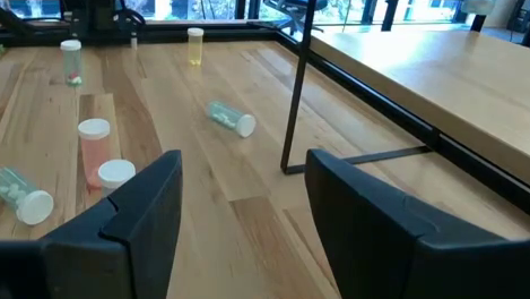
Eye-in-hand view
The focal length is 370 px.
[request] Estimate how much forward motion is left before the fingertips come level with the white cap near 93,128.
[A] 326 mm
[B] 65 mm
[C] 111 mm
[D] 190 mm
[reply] D
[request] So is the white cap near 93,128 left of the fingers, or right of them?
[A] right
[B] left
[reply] B
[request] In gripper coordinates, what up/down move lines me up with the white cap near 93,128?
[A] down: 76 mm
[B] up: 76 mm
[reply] A
